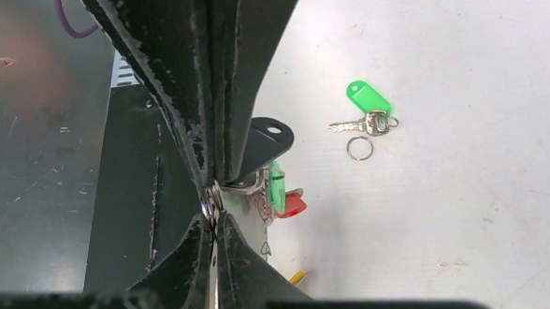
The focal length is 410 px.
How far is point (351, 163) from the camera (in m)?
0.369
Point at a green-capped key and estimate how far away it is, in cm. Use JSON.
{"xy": [362, 95], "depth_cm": 38.4}
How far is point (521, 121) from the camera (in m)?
0.348
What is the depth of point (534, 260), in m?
0.312
